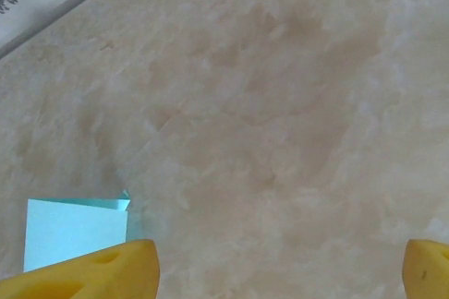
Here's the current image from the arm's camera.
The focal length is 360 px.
Q1. How far ahead of your fingertips is the paper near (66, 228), counting only the way the gripper faces?
A1. 172 mm forward.

Q2. How far sideways must you move the gripper to be aligned with the paper?
A2. About 183 mm to the left, I think.

